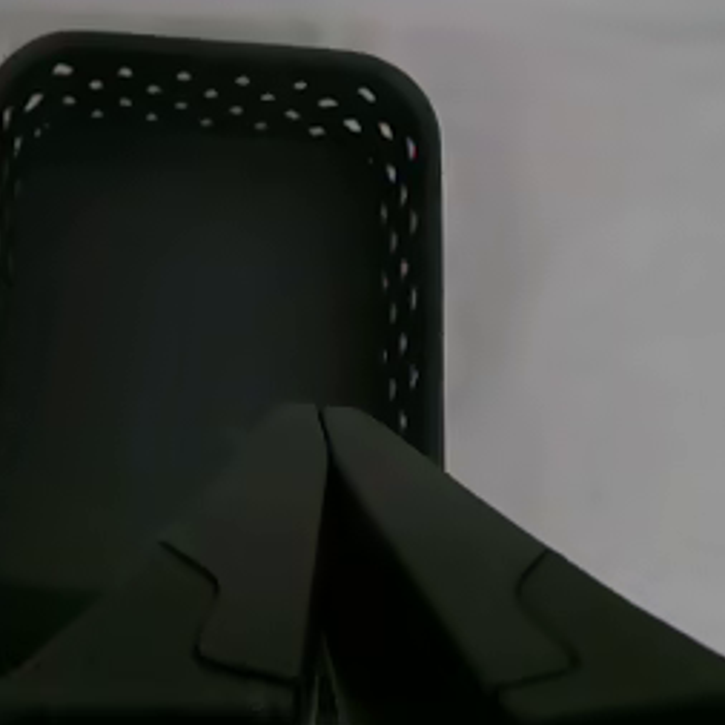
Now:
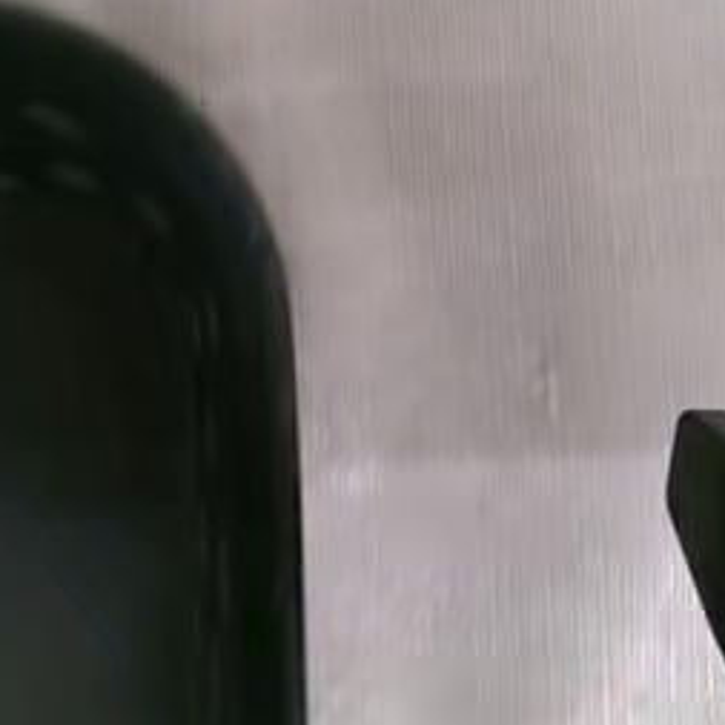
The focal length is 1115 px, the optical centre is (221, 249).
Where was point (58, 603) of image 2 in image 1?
[327, 292]
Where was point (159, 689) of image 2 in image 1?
[363, 326]
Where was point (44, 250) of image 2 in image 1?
[325, 170]
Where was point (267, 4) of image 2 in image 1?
hidden
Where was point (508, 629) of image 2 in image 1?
[490, 317]
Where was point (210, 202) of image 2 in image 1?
[418, 117]
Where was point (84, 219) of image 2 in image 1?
[340, 160]
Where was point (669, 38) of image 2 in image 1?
[551, 117]
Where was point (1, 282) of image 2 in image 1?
[309, 180]
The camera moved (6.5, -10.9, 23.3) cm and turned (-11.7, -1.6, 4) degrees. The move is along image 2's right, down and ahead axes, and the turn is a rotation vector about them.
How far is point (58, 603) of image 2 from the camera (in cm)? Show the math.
In image 1: (327, 292)
Lens distortion: small
With the camera's turn undone = (327, 292) rotated by (11.7, 1.6, -4) degrees = (355, 54)
Parallax in y = 54 - 603 = -549 px
Pixels from centre = 54 - 249 = -195 px
Depth = (focal length * move down - pixels from centre * move ahead) / parallax = (1115 * (-10.9) - (-195) * 23.3) / (-549) = (-12153.5 - (-4543.5)) / (-549) = -7610 / (-549) = 13.9 cm
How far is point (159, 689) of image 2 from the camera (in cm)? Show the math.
In image 1: (363, 326)
Lens distortion: small
With the camera's turn undone = (363, 326) rotated by (11.7, 1.6, -4) degrees = (393, 86)
Parallax in y = 86 - 689 = -603 px
Pixels from centre = 86 - 249 = -163 px
Depth = (focal length * move down - pixels from centre * move ahead) / parallax = (1115 * (-10.9) - (-163) * 23.3) / (-603) = (-12153.5 - (-3797.9)) / (-603) = -8355.6 / (-603) = 13.9 cm
